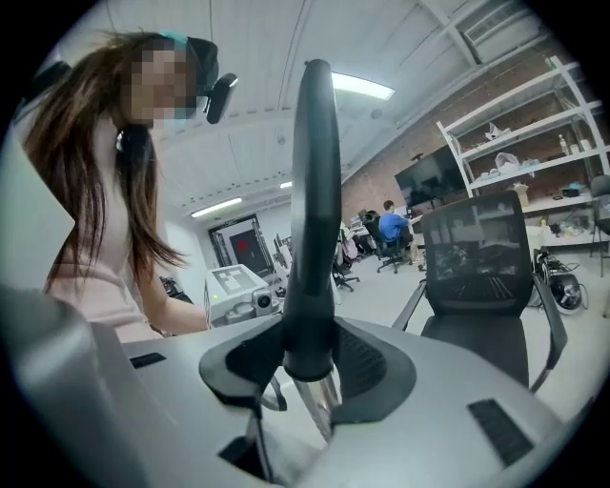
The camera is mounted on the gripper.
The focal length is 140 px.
The distance separating the surface at (254, 138) and the surface at (187, 235) is roughly 3.12 metres.
Taking depth into account, the surface at (405, 181) and the surface at (369, 187) are 1.60 metres apart.
For the surface at (177, 216) versus the surface at (369, 187), closer to the camera is the surface at (177, 216).
The direct distance between the surface at (409, 235) and the surface at (177, 216) works out to 5.45 metres.
